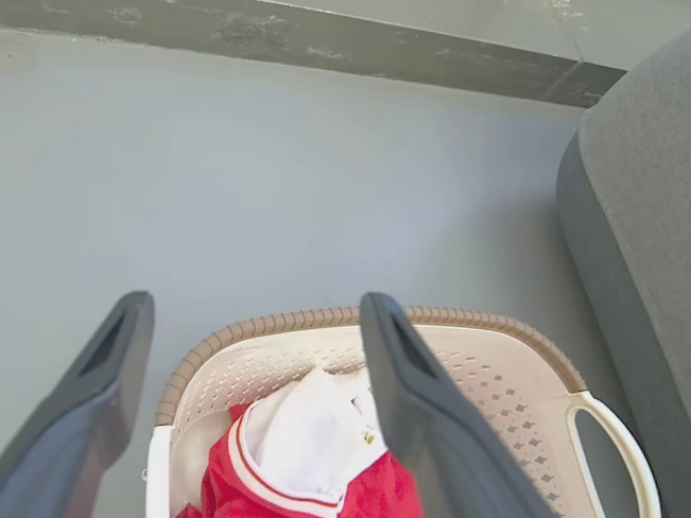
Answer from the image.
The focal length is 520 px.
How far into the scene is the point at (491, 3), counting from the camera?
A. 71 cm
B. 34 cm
A
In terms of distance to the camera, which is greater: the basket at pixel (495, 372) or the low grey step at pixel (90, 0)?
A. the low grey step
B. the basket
A
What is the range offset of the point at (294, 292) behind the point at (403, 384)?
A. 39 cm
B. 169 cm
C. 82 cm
A
